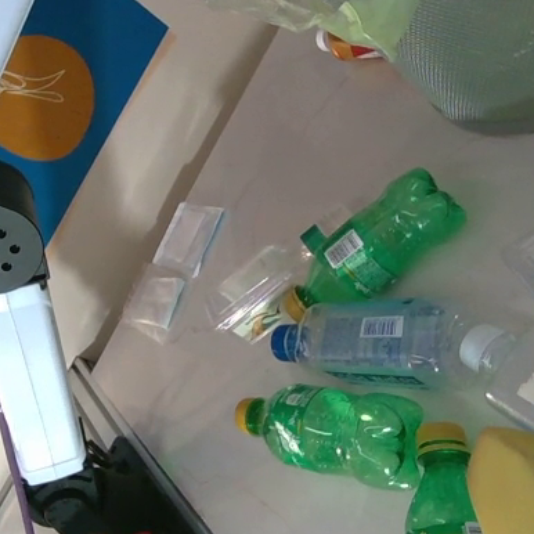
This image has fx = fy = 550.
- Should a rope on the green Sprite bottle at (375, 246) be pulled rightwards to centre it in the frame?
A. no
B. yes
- A. no
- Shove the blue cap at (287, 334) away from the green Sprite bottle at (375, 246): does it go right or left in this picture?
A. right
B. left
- B. left
